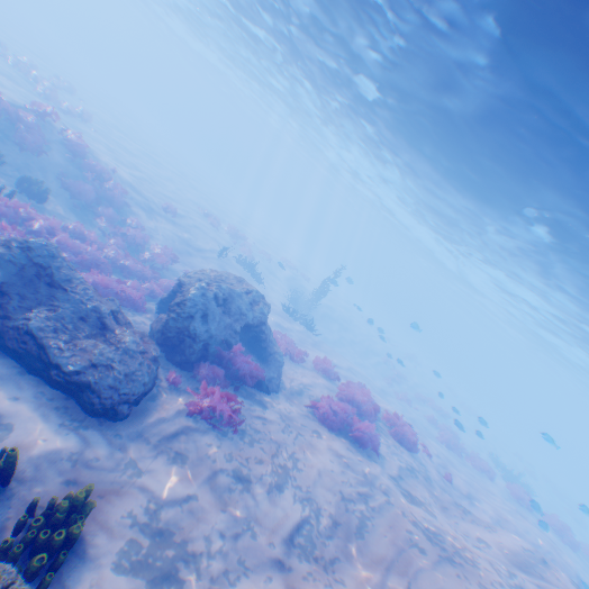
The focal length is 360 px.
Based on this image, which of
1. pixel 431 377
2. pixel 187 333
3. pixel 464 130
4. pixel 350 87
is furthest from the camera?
pixel 431 377

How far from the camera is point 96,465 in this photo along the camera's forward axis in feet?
19.9

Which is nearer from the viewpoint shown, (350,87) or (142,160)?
(350,87)

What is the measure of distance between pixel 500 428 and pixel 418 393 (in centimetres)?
3675

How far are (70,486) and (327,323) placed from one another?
31821 mm

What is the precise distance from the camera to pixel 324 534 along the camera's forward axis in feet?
25.1

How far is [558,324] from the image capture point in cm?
3316

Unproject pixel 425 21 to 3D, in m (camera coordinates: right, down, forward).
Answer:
(4.08, -8.60, 11.44)

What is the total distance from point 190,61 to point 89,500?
83.9 m

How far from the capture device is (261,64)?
102ft

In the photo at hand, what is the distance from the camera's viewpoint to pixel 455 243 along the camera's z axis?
35.4m

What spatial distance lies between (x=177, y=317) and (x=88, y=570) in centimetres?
575

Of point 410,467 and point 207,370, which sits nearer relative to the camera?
point 207,370

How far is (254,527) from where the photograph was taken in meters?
6.81

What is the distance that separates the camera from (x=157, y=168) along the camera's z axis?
31.8m

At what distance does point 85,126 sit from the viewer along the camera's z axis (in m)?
25.3

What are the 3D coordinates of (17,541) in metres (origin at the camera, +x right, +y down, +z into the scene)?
(-3.65, 3.24, 4.57)

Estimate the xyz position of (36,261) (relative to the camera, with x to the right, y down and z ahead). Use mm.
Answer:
(-5634, -728, 7480)

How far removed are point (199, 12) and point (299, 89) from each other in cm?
1271

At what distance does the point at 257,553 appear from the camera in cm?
637

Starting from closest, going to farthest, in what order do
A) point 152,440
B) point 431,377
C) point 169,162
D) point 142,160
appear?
point 152,440 → point 142,160 → point 169,162 → point 431,377

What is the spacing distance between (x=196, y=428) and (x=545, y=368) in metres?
79.3

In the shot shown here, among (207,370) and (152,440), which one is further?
(207,370)
